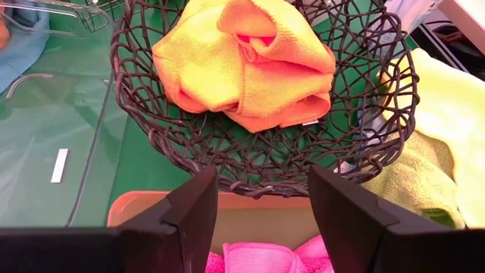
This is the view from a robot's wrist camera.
Query: Looking down the gripper's axis, how far ahead of the tips is the pink towel at (265,258) in centimeters? No need to be exact. Leave out the unit.
Result: 9
Query: Looking down the gripper's axis, how far ahead of the tips is the orange towel at (242,61) in centimeters? No need to be exact. Leave out the unit.
Result: 17
Query: Looking down the gripper's axis, how far ahead of the tips is the tan tray at (250,212) in centimeters? No need to be exact. Leave out the unit.
Result: 14
Query: How should I move — left/right, up/down — so the gripper aims at the orange towel at (242,61) in centimeters? No need to be exact. Leave out the unit. Use signs: + is right and down.
Result: -1, -4
